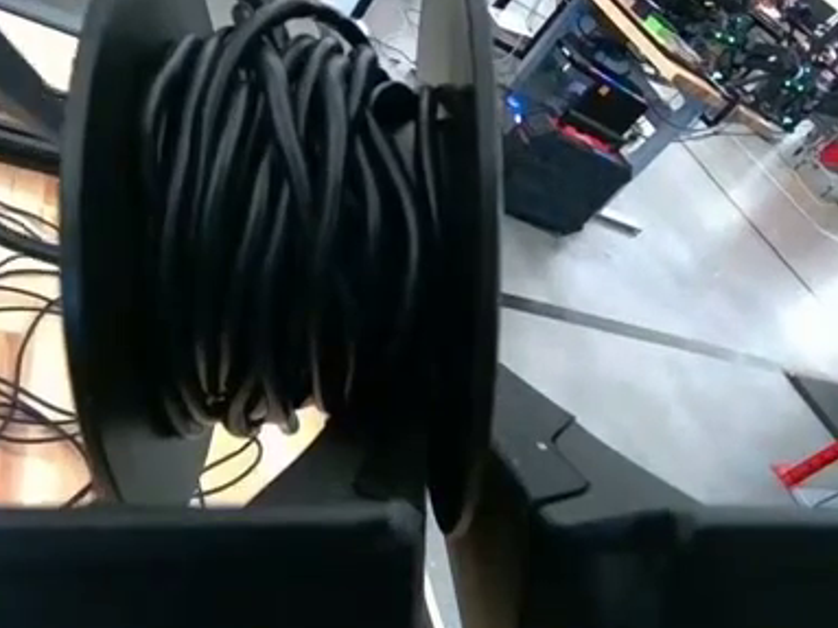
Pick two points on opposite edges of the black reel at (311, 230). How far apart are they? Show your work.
Physical span ≈ 4.8 cm
Opposite edges: (62, 230), (497, 230)
Span in pixels = 497 − 62 = 435 px
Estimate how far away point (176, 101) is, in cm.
9.5
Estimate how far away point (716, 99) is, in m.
2.72
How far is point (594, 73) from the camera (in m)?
2.94
